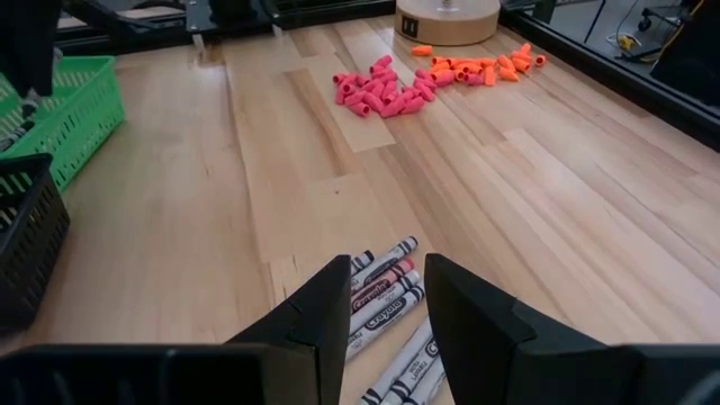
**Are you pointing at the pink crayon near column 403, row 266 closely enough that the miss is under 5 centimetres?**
no

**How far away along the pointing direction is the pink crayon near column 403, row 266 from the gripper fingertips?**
10.8 centimetres.

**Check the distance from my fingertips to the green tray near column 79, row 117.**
32.2 centimetres.

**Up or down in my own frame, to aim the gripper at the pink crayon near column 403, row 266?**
Down.

